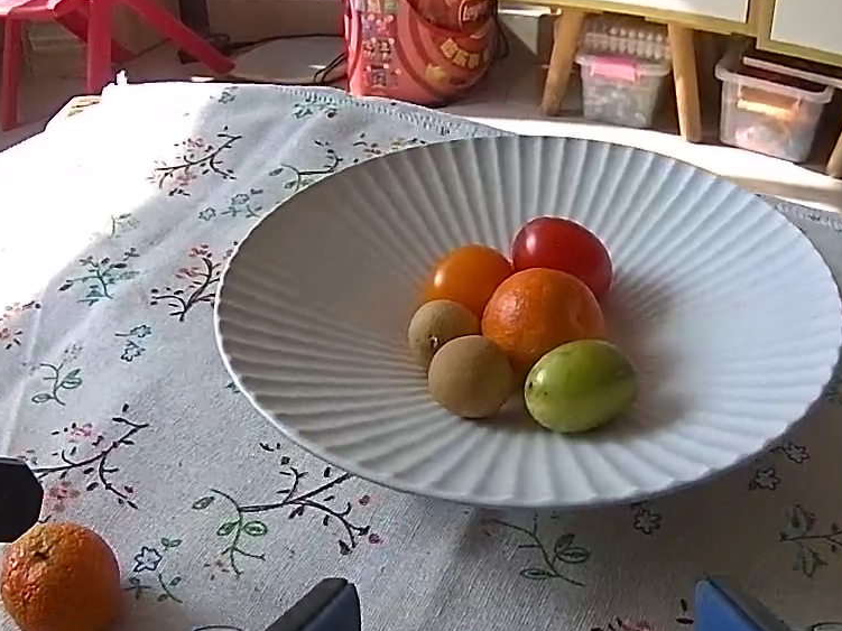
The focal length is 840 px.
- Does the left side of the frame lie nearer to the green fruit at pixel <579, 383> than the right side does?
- no
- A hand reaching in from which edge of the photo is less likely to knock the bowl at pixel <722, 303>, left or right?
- left
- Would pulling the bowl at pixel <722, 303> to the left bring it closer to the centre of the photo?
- yes
